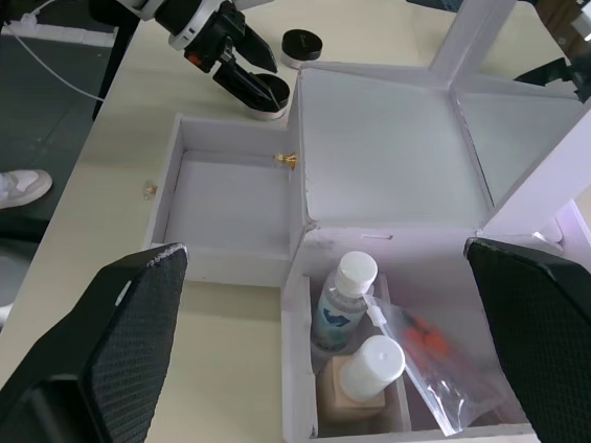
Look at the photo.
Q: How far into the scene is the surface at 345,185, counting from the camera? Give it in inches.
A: 10.6 in.
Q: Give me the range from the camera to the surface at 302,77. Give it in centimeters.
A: 32.5 cm.
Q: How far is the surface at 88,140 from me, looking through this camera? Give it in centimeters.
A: 39.8 cm.
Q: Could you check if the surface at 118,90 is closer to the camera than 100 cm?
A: Yes.
